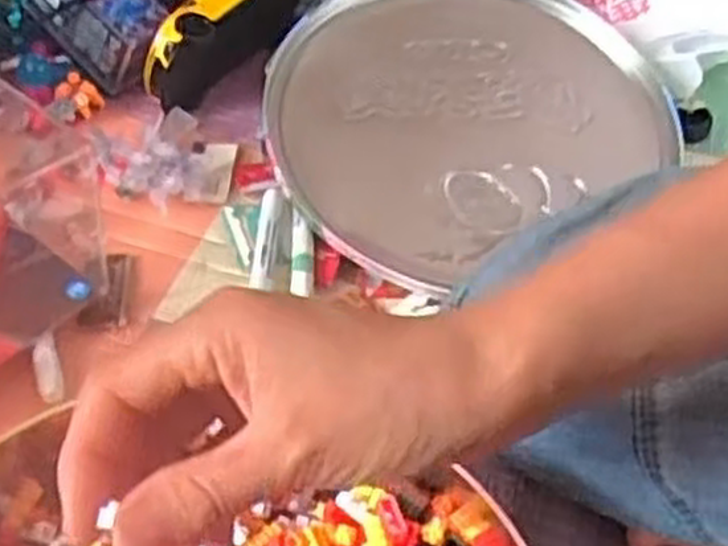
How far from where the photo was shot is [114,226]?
590 millimetres

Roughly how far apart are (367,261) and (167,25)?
20.5 cm

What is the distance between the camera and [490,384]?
0.909 feet

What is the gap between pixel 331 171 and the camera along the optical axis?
1.928ft

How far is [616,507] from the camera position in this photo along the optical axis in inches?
17.16

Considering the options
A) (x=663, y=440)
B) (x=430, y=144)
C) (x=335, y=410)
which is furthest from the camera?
(x=430, y=144)

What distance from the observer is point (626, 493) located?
1.410ft

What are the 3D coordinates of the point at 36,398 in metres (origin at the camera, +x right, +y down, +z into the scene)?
(-0.158, 0.060, 0.495)

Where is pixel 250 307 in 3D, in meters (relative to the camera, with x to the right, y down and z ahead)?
(-0.031, 0.009, 0.281)

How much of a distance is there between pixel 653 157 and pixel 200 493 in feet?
1.433

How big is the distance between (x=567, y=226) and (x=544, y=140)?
0.194 meters

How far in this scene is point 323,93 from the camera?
0.620 meters

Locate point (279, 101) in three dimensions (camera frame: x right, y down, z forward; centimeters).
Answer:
(-5.0, -10.2, 60.5)

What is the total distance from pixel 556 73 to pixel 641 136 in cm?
6.7

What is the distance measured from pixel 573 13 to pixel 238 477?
1.629ft

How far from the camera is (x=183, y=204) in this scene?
60.8cm

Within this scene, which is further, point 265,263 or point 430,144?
point 430,144

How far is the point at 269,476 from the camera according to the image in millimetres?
268

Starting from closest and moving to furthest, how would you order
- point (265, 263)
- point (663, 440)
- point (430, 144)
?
1. point (663, 440)
2. point (265, 263)
3. point (430, 144)

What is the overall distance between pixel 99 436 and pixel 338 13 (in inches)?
17.17

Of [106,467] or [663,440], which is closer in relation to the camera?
[106,467]

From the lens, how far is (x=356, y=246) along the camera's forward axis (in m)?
0.566

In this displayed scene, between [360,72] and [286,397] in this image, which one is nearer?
[286,397]
